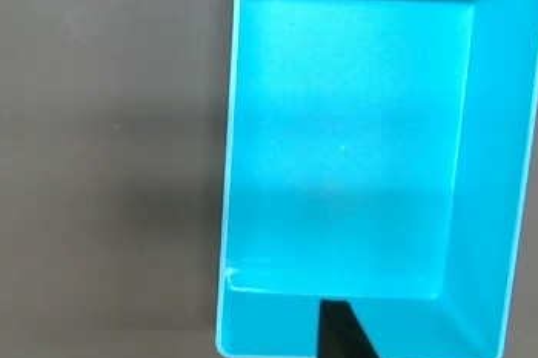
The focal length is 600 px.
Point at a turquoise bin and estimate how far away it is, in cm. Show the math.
Position in the image: (385, 89)
Edge pixels: (227, 160), (526, 176)
Apparent span = √((526 - 227)² + (176 - 160)²) = 299 px
Physical span ≈ 25.2 cm
Depth = focal length · physical span / apparent span = 600 · 25.2 / 299 = 50.6 cm
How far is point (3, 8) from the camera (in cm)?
54.7
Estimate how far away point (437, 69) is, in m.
0.551
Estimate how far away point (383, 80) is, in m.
0.553
